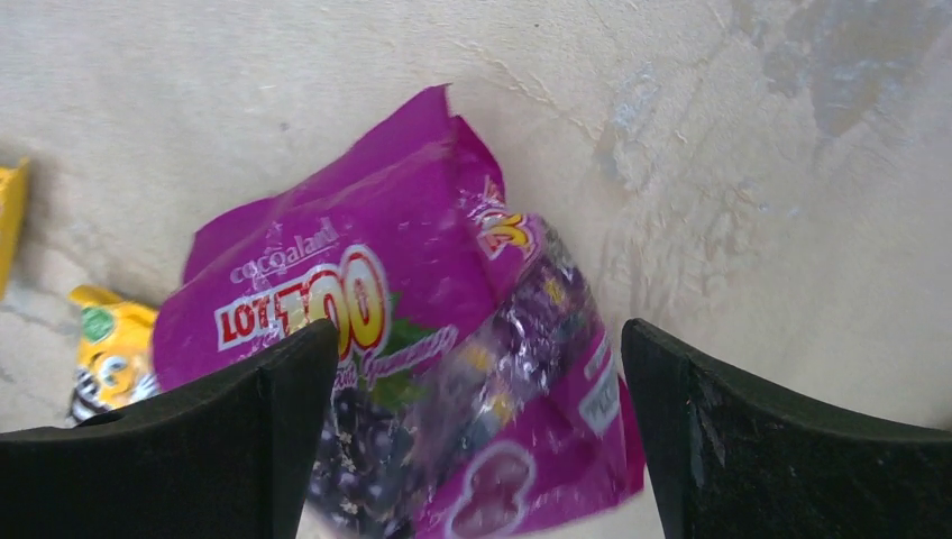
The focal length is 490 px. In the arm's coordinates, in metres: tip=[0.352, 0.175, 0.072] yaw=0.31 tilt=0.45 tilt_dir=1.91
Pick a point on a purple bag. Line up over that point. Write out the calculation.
Purple bag: at (487, 426)
Going straight down, the gripper lands at: (479, 327)
Offset right in the picture ~ 0.002 m
Offset up in the picture ~ -0.036 m
Picture right, in the arm's axes = (cos(yaw), sin(yaw)) = (cos(0.31), sin(0.31)) = (0.952, 0.305)
Picture up, in the arm's axes = (-sin(yaw), cos(yaw)) = (-0.305, 0.952)
Move = offset right * picture right + offset up * picture up = 0.002 * (0.952, 0.305) + (-0.036) * (-0.305, 0.952) = (0.013, -0.034) m
New position = tip + move = (0.352, 0.175) + (0.013, -0.034) = (0.365, 0.141) m
Length of the move = sqrt(0.013**2 + (-0.034)**2) = 0.036 m
Already lined up (within 0.02 m)? 0.036 >= 0.02, so no
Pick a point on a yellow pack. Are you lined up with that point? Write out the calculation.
Yellow pack: at (11, 174)
Going straight down, the gripper lands at: (479, 327)
Offset right in the picture ~ -0.178 m
Offset up in the picture ~ 0.035 m
Picture right, in the arm's axes = (cos(yaw), sin(yaw)) = (cos(0.31), sin(0.31)) = (0.952, 0.305)
Picture up, in the arm's axes = (-sin(yaw), cos(yaw)) = (-0.305, 0.952)
Move = offset right * picture right + offset up * picture up = -0.178 * (0.952, 0.305) + 0.035 * (-0.305, 0.952) = (-0.180, -0.021) m
New position = tip + move = (0.352, 0.175) + (-0.180, -0.021) = (0.172, 0.154) m
Length of the move = sqrt((-0.180)**2 + (-0.021)**2) = 0.181 m
Lined up (within 0.02 m)? 0.181 >= 0.02, so no
